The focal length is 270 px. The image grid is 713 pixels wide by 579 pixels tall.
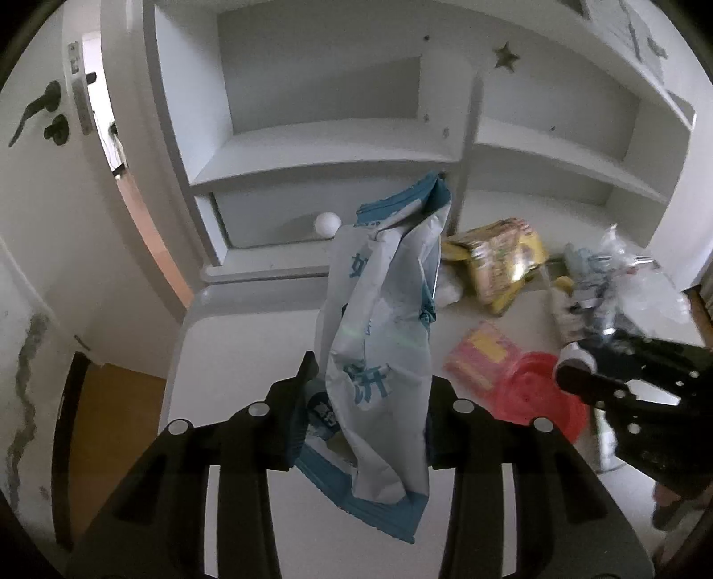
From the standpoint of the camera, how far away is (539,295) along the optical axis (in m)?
0.252

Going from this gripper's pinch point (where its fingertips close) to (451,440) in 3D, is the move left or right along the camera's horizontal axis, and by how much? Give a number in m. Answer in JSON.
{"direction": "right", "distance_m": 0.028}

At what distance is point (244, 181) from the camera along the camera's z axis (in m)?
0.215

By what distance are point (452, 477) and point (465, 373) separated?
0.079 meters

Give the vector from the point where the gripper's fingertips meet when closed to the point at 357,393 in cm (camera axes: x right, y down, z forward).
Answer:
(0.0, -0.2, -5.0)

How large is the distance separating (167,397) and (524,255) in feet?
1.204

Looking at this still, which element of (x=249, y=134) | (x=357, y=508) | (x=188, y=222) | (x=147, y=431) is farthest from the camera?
(x=147, y=431)

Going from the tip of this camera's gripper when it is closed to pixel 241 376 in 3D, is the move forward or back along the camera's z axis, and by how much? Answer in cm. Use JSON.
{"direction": "forward", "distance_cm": 6.8}

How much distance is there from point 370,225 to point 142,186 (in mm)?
477

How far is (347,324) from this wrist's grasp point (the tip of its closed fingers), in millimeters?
47

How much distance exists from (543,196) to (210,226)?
53.8cm

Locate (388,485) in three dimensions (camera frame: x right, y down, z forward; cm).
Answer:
(1.1, 6.5, 7.3)

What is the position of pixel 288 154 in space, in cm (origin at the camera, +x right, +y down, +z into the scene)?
(-6.3, -12.6, 22.8)

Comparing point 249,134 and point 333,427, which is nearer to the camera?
point 333,427

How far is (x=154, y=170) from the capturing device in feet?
1.077

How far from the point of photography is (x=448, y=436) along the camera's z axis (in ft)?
0.229

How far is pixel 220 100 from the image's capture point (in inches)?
9.54

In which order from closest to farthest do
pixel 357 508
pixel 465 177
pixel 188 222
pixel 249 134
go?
1. pixel 357 508
2. pixel 465 177
3. pixel 249 134
4. pixel 188 222

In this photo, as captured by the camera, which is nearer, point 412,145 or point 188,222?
point 412,145

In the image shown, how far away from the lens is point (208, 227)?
0.816 ft

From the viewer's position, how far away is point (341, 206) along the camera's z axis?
10.45 inches

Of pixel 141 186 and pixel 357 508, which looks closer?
pixel 357 508

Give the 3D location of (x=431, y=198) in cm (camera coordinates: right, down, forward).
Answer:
(3.3, -4.0, 11.3)

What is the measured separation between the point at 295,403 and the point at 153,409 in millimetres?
1142

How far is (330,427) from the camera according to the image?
0.288 feet

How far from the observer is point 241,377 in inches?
7.78

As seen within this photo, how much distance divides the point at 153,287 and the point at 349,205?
1.494 feet
